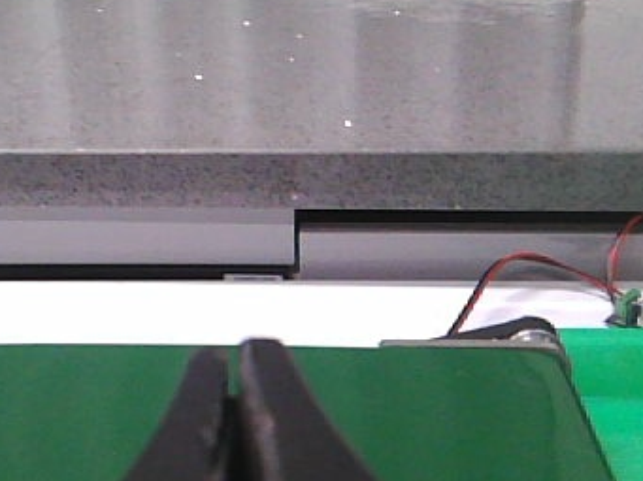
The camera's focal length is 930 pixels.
- lens-to-spot at [146, 321] distance: 22 in.
- viewer distance to the spot at [538, 82]: 27 in.
- the spot at [208, 327] depth (from camera): 22 in.
- the spot at [215, 312] distance to camera: 22 in.
